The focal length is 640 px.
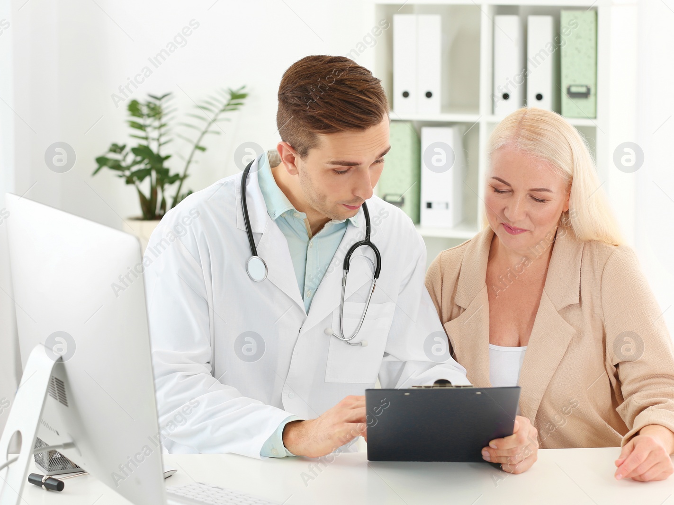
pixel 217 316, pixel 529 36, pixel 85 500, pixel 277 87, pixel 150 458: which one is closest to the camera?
pixel 150 458

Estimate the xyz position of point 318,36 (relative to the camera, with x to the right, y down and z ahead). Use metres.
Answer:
(-0.09, -1.03, 3.06)

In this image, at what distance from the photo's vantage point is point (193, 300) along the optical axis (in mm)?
1496

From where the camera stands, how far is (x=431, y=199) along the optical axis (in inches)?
107

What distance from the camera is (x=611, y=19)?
8.23ft

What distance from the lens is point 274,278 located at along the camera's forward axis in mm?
1556

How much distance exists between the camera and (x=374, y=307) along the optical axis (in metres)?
1.63

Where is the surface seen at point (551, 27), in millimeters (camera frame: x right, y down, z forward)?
(829, -869, 2476)

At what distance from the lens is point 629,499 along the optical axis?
1103mm

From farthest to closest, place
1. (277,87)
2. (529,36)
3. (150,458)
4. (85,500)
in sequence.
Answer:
(277,87)
(529,36)
(85,500)
(150,458)

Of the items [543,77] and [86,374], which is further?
[543,77]

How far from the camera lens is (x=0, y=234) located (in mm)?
2721

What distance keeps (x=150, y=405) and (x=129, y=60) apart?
2.74 m

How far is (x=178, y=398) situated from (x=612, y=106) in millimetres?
2029

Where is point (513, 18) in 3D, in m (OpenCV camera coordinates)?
(0.69, -0.92, 2.52)

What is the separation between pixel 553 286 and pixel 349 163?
0.62 metres

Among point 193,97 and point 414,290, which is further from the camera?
point 193,97

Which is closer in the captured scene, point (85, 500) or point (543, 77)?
point (85, 500)

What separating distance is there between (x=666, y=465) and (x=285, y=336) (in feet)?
2.78

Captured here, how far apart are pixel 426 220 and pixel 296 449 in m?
1.63

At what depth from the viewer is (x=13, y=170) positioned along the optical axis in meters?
2.78

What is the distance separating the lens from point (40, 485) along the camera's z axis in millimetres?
1154

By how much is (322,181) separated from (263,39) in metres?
1.85
